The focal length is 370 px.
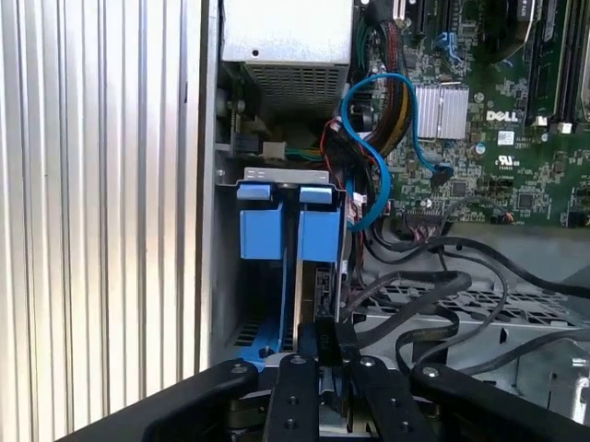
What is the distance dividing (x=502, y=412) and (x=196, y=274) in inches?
5.71

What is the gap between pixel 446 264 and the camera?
0.33 m

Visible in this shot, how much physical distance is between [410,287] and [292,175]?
18.8cm

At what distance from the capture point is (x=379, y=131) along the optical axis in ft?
0.86

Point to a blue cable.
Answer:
(381, 169)

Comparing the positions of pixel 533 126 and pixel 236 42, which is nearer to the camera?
pixel 236 42

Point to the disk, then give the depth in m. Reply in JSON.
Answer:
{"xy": [306, 286], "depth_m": 0.201}

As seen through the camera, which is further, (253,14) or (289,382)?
(253,14)

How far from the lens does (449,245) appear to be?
1.043ft

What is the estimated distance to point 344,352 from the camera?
0.13 metres

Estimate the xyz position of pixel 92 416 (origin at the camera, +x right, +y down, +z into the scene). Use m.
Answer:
(-0.219, 0.206, 0.388)

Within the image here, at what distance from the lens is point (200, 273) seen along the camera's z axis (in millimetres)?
188

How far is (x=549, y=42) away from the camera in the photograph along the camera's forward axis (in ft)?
0.93

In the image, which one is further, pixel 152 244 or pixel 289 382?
pixel 152 244

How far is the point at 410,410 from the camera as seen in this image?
0.277 feet

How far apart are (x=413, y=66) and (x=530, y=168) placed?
133mm

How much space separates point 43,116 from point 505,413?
43.1cm

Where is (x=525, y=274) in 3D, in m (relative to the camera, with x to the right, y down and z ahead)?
(0.197, 0.042, 0.309)

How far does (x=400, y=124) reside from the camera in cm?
25.3
